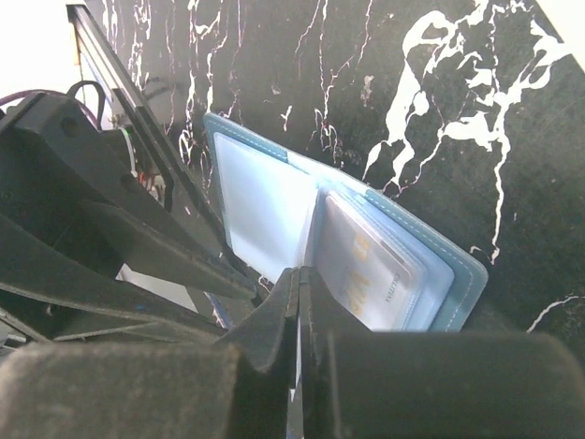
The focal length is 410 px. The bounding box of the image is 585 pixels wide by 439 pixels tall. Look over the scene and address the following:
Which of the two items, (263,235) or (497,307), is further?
(263,235)

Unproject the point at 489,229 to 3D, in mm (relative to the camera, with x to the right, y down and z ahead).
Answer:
(69, 4, 140)

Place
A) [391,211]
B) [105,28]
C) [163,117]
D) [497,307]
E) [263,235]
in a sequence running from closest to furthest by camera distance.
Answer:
1. [497,307]
2. [391,211]
3. [263,235]
4. [163,117]
5. [105,28]

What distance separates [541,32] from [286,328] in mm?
109

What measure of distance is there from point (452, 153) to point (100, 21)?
1.747 ft

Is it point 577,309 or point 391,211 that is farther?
point 391,211

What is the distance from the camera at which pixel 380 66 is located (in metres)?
0.164

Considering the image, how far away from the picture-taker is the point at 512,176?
0.129 m

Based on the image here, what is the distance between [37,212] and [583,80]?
0.196 m

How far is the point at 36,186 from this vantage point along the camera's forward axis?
165 mm

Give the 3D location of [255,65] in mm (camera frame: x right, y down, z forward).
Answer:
(-22, -92, 243)

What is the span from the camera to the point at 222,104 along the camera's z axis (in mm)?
290

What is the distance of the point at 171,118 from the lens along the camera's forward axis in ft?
1.254

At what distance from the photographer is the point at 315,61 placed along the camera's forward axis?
0.646 feet

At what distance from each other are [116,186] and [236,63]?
12.6 centimetres

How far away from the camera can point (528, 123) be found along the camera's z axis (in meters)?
0.121

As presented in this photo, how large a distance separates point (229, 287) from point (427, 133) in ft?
0.375

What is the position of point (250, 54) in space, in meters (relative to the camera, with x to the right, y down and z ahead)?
(-0.025, -0.098, 0.244)

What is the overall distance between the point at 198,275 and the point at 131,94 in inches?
14.16

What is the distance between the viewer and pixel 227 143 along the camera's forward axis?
27.2cm

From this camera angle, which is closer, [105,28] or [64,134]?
[64,134]

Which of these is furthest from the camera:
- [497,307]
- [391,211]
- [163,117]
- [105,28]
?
[105,28]

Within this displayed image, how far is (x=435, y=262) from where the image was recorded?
15.2cm
